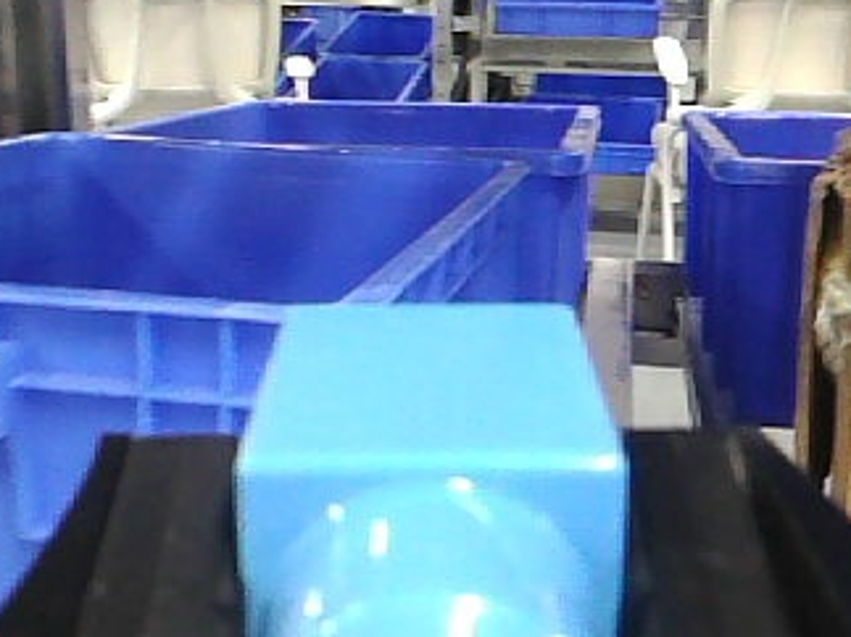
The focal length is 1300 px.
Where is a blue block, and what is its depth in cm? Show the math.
Pixel: (433, 485)
Edge pixels: (243, 577), (620, 577)
Size in the image = 620 − 243 = 377 px
Actual size ≈ 2.9 cm
Distance from the camera = focal length × actual size / size in the image = 1300 × 2.9 / 377 = 10.0 cm
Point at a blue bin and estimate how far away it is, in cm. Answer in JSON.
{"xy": [736, 209], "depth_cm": 86.2}
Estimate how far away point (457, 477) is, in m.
0.099
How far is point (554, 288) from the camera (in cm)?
79.8
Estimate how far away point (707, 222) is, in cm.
89.9
